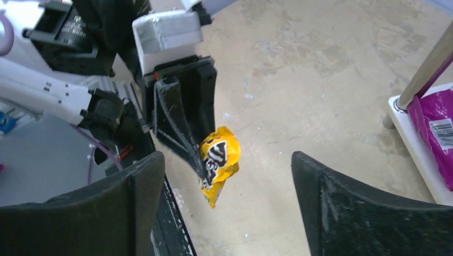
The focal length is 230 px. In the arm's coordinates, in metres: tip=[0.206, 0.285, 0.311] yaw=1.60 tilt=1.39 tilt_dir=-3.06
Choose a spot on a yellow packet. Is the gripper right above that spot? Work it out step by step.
Yellow packet: pixel (219, 149)
Going straight down, the gripper lands at: (277, 217)
Error right in the picture ≈ -0.033 m
Error up in the picture ≈ 0.041 m
Picture right, in the arm's axes = (cos(yaw), sin(yaw)) = (cos(1.60), sin(1.60)) = (-0.029, 1.000)
Picture up, in the arm's axes = (-sin(yaw), cos(yaw)) = (-1.000, -0.029)
Move = error right · picture right + error up · picture up = -0.033 · (-0.029, 1.000) + 0.041 · (-1.000, -0.029) = (-0.040, -0.034) m
Goal = tip + move = (0.206, 0.285) + (-0.040, -0.034) = (0.166, 0.251) m
Distance to move = √((-0.040)² + (-0.034)²) = 0.052 m
Lined up (within 0.02 m)? 0.052 ≥ 0.02, so no
